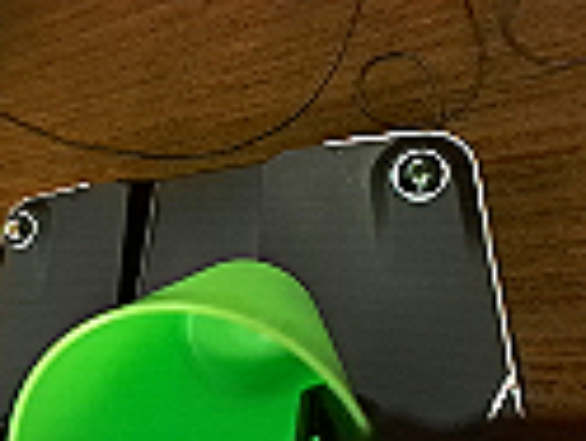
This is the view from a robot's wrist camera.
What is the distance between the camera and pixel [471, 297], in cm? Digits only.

42

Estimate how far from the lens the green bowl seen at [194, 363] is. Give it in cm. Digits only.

18

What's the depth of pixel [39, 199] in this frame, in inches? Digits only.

23

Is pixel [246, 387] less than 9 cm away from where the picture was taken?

no

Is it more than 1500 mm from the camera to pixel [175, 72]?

no

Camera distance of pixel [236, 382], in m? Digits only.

0.19

